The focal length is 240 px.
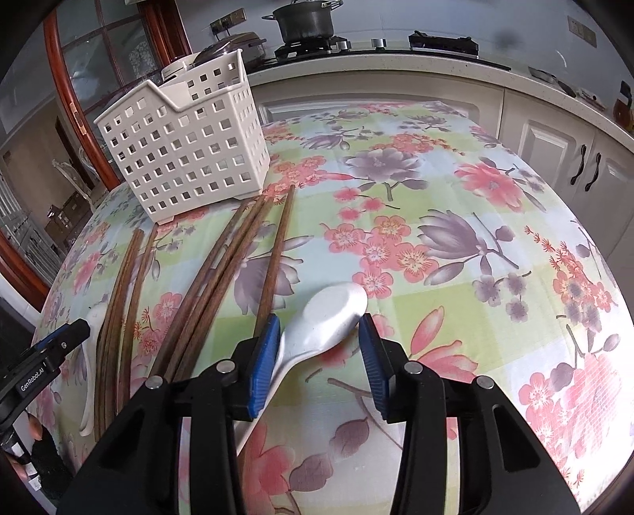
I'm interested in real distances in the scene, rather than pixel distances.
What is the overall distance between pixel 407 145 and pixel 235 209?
211mm

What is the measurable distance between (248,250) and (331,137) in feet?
0.683

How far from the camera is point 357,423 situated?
100mm

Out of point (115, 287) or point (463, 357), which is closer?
point (463, 357)

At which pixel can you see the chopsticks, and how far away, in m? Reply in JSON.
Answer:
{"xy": [222, 269], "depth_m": 0.175}

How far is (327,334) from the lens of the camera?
0.120 m

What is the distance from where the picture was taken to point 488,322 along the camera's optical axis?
0.115 m

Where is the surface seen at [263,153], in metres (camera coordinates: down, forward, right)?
(-0.117, 0.241, -0.059)

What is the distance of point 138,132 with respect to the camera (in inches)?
6.10

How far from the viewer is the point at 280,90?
563 millimetres

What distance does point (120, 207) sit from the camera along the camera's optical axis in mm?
338

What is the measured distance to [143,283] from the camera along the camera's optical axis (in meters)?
0.191

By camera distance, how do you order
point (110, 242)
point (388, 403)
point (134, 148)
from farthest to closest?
point (110, 242) → point (134, 148) → point (388, 403)

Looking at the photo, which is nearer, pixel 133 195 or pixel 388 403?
pixel 388 403

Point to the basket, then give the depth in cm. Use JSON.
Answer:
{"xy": [186, 146], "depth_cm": 17.5}

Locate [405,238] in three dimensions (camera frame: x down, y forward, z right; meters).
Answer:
(-0.017, 0.167, 0.062)

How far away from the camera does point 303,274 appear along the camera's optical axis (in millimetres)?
163

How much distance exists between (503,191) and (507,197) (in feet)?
0.034

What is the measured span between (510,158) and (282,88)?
23.71 inches
